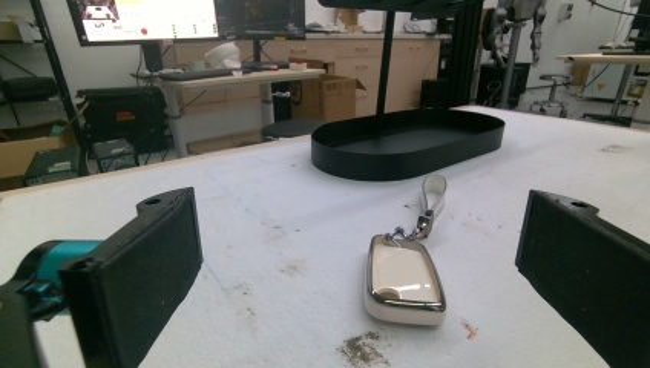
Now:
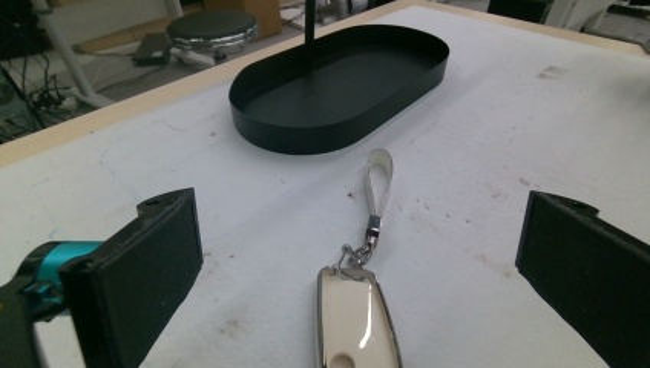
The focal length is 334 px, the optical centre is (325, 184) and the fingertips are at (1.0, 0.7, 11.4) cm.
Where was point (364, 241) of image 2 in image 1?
[416, 226]
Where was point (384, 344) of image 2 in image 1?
[428, 288]
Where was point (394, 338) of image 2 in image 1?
[439, 285]
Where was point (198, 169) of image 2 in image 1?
[279, 182]
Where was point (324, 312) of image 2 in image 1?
[374, 262]
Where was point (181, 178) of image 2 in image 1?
[264, 185]
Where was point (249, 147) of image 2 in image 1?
[321, 174]
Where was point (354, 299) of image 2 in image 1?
[404, 259]
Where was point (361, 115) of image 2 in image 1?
[421, 151]
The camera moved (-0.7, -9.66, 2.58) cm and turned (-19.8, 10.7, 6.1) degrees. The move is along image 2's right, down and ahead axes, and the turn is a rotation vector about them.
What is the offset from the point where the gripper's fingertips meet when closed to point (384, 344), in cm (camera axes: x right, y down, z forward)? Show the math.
In image 1: (428, 288)
Lens distortion: small
With the camera's turn undone = (428, 288) rotated by (19.8, -10.7, -6.1) degrees = (363, 160)
Disparity in y = 160 − 344 = -184 px
Pixels from centre = 160 − 184 = -24 px
Depth = (focal length × move down − pixels from centre × move ahead) / disparity = (334 × (-9.66) − (-24) × 2.58) / (-184) = (-3226.44 − (-61.92)) / (-184) = -3164.52 / (-184) = 17.2 cm
Right of the camera = (x − centre x) × depth / focal length = (384 − 325) × 17.2 / 334 = 3.0 cm
Down from the camera = (y − centre y) × depth / focal length = (344 − 184) × 17.2 / 334 = 8.2 cm
From the fingertips = (right, down, depth) − fingertips = (3.0, 8.2, 17.2) − (1.0, 0.7, 11.4) = (2.0, 7.5, 5.8) cm
Would the fingertips close on that exact spot? no
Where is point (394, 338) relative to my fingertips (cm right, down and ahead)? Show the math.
In image 1: (439, 285)
Lens distortion: small
With the camera's turn undone = (439, 285) rotated by (19.8, -10.7, -6.1) degrees = (373, 156)
Disparity in y = 156 − 338 = -182 px
Pixels from centre = 156 − 184 = -28 px
Depth = (focal length × move down − pixels from centre × move ahead) / disparity = (334 × (-9.66) − (-28) × 2.58) / (-182) = (-3226.44 − (-72.24)) / (-182) = -3154.2 / (-182) = 17.3 cm
Right of the camera = (x − centre x) × depth / focal length = (394 − 325) × 17.3 / 334 = 3.6 cm
Down from the camera = (y − centre y) × depth / focal length = (338 − 184) × 17.3 / 334 = 8.0 cm
From the fingertips = (right, down, depth) − fingertips = (3.6, 8.0, 17.3) − (1.0, 0.7, 11.4) = (2.6, 7.3, 5.9) cm
Would the fingertips close on that exact spot? no
